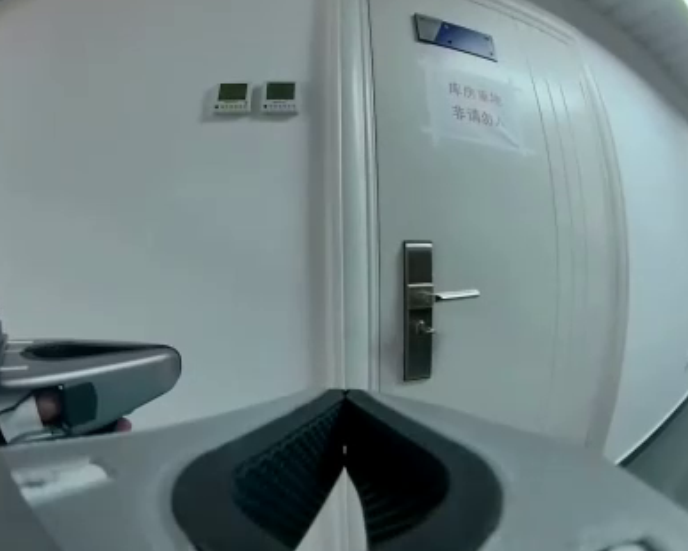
please estimate depth for the point at (422, 159)
In cm, please. Leave out the unit.
59.2

Which lies at a shorter distance from the camera: the point at (265, 224) or the point at (464, 303)?
point at (265, 224)

At what distance from the camera does the point at (276, 322) appear, in cm? Leave out the unit.
55.6

